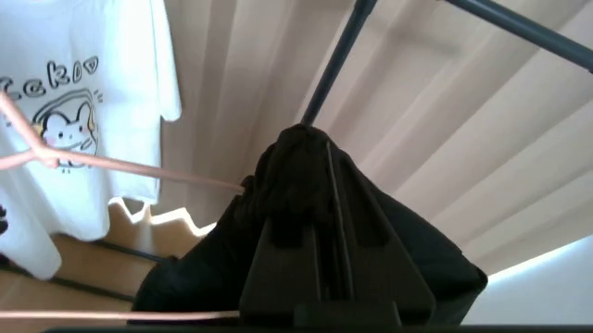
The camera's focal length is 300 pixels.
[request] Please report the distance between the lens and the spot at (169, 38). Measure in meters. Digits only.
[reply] 0.612
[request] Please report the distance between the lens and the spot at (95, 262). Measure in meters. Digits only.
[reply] 1.099
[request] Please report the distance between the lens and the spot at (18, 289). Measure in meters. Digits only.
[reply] 0.974
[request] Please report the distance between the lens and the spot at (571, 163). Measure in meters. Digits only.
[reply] 0.808
